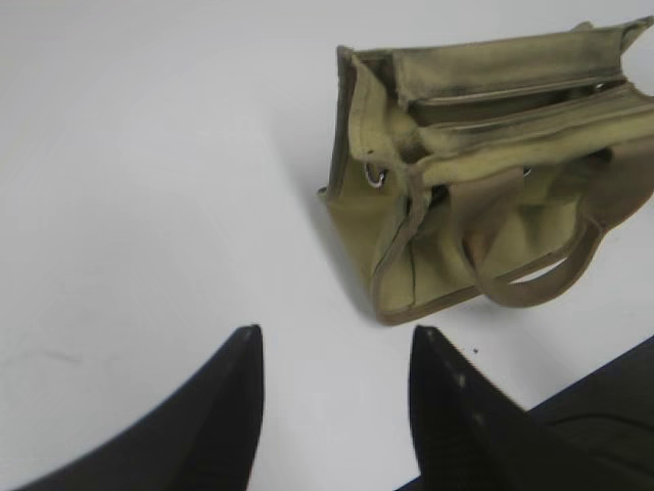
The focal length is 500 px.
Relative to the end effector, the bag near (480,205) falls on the right.
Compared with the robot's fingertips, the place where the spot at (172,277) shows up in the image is higher.
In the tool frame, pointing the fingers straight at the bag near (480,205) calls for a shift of 3.6 inches right and 0.8 inches down.
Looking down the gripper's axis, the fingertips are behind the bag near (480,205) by 7.7 inches.
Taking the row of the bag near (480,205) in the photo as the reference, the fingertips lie below it.
